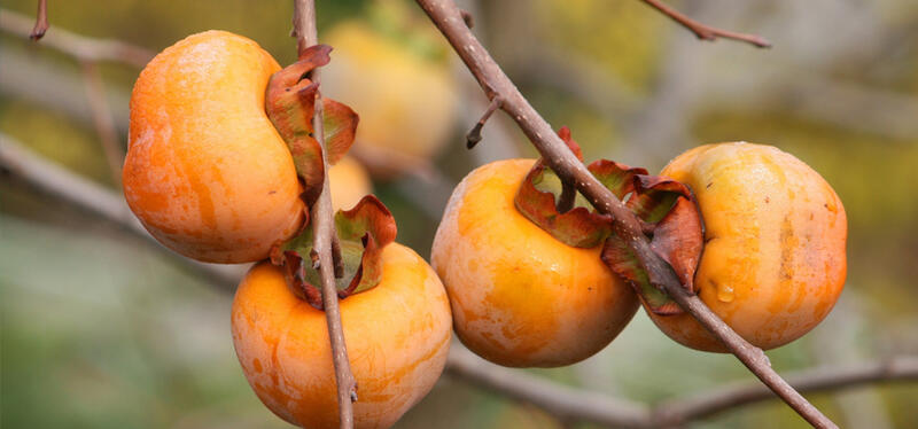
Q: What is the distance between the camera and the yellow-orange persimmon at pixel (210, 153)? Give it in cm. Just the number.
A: 40.4
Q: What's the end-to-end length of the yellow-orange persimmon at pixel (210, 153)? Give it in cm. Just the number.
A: 6.9
